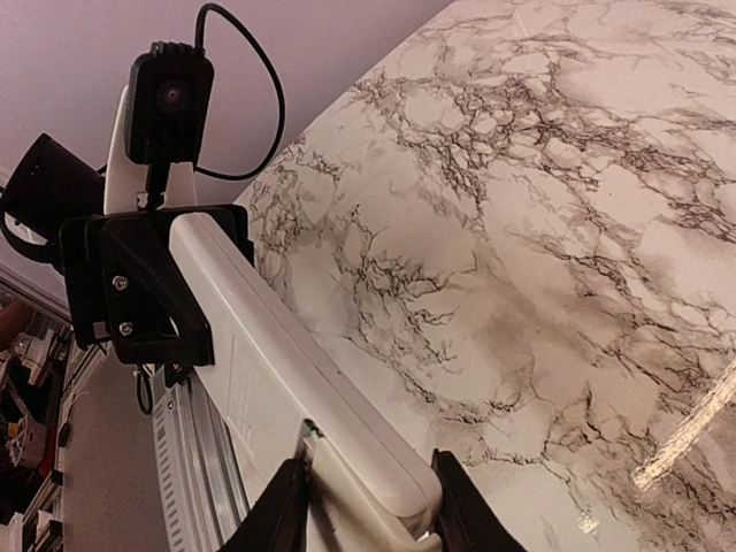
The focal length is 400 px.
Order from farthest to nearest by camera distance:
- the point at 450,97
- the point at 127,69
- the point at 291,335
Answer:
1. the point at 127,69
2. the point at 450,97
3. the point at 291,335

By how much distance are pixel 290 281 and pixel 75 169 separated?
23.5 cm

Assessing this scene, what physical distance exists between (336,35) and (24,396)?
97.53 inches

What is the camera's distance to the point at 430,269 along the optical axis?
0.965 ft

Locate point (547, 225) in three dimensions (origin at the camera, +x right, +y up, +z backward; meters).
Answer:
(0.129, 0.032, -0.250)

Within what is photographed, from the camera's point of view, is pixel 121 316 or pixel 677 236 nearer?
pixel 121 316

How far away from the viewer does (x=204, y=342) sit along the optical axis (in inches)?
4.65

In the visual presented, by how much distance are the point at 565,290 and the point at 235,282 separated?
0.196 metres

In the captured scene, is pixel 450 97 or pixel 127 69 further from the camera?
pixel 127 69

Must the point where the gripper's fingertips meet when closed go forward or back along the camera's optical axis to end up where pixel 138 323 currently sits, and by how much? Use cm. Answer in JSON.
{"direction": "forward", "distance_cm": 6.1}

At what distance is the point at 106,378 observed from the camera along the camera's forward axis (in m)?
0.583

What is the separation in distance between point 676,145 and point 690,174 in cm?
2.9

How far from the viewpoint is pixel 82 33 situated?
402mm

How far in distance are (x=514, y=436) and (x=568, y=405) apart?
35mm

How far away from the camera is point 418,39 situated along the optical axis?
20.44 inches

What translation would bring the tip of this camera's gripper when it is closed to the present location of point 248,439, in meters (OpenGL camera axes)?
(-0.036, 0.000, -0.018)

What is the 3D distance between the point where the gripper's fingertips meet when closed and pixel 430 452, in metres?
0.144

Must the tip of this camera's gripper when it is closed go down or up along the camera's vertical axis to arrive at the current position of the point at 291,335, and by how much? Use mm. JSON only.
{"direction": "up", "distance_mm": 36}

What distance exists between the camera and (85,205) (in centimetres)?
19.8

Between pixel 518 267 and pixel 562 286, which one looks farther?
pixel 518 267

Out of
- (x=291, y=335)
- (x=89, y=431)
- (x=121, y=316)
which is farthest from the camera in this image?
(x=89, y=431)

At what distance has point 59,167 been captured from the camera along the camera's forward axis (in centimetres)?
18.4

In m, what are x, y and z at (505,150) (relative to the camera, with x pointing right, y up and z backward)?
(0.123, 0.103, -0.307)

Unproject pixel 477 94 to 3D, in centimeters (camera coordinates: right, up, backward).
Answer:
(12.2, 18.3, -36.8)

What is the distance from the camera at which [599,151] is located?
249 millimetres

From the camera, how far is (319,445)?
80mm

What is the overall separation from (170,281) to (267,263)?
0.308 metres
